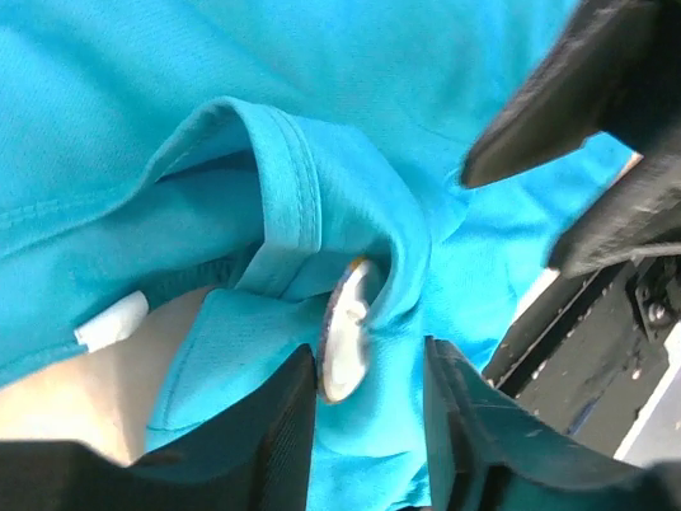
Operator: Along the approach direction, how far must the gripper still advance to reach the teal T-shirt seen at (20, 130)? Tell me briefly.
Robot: 61 millimeters ahead.
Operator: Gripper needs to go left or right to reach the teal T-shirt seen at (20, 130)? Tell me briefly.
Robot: Left, judging by the image.
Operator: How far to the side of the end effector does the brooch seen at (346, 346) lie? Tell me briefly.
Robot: It's 8 millimeters left.
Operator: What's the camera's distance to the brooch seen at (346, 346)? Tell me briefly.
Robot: About 151 millimeters from the camera.
